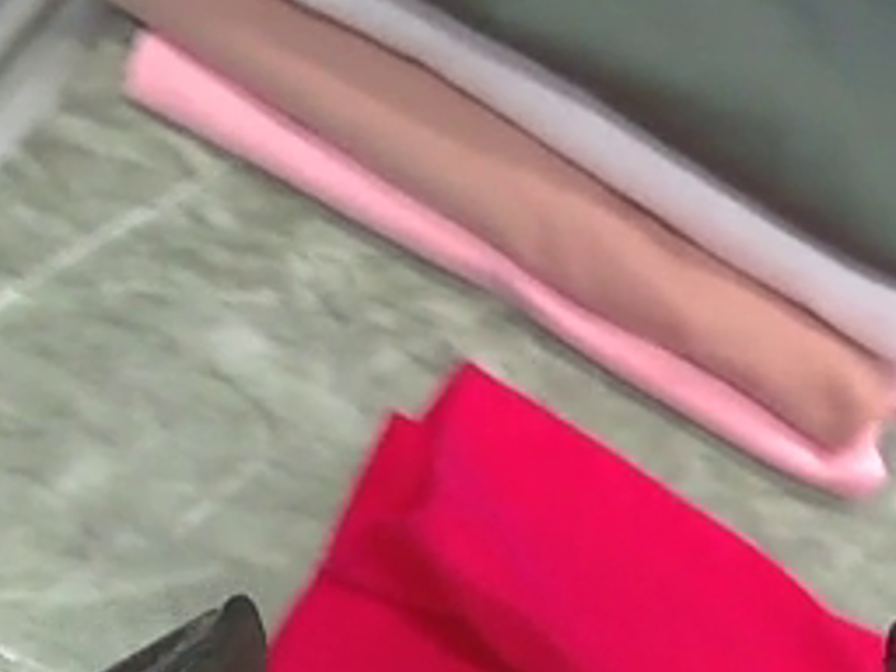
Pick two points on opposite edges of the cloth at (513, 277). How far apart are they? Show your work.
Actual size ~ 24.4 cm
Edges: (127, 70), (882, 476)
Size in the image = sqrt((882 - 127)**2 + (476 - 70)**2) = 857 px
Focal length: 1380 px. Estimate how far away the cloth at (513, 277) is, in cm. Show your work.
Distance = focal length * actual size / size in the image = 1380 * 24.4 / 857 = 39.3 cm
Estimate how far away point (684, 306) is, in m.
0.38
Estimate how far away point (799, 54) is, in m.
0.33
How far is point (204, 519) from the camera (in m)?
0.36
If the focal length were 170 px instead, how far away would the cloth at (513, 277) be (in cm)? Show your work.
Distance = focal length * actual size / size in the image = 170 * 24.4 / 857 = 4.8 cm
